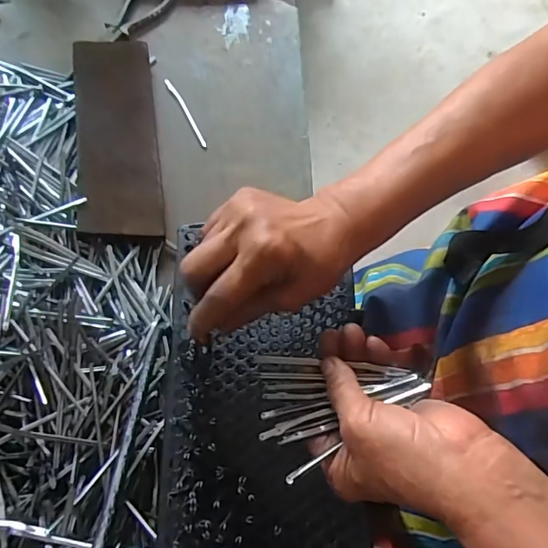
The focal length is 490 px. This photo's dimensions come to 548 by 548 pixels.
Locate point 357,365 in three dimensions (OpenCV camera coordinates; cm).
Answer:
(5.6, 6.2, 33.2)

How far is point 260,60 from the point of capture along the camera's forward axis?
0.595 meters

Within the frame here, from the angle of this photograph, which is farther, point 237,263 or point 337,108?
point 337,108

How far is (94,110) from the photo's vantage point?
53.8 cm

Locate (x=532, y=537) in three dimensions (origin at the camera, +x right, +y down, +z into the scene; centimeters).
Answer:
(12.4, 12.6, 23.3)

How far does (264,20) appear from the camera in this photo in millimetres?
607

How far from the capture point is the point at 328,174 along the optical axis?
1.126 metres

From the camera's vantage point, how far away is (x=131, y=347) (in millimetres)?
436

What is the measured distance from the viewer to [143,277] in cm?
48.5

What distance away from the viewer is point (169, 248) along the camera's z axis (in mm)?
498

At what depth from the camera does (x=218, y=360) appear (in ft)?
1.240

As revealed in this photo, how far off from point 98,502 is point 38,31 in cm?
55.5

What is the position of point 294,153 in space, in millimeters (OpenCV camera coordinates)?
(23, -134, 544)

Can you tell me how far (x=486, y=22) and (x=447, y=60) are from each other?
0.154m

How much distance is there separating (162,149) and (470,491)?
17.47 inches

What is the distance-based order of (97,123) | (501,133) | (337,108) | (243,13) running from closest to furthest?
(501,133)
(97,123)
(243,13)
(337,108)

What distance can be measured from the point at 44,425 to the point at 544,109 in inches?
16.82

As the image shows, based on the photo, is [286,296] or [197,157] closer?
[286,296]

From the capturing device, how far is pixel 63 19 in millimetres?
622

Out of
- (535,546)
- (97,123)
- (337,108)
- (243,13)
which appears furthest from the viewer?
(337,108)

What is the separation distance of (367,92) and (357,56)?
0.412 ft

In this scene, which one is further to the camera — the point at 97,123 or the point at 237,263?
the point at 97,123

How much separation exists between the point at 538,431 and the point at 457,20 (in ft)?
4.340
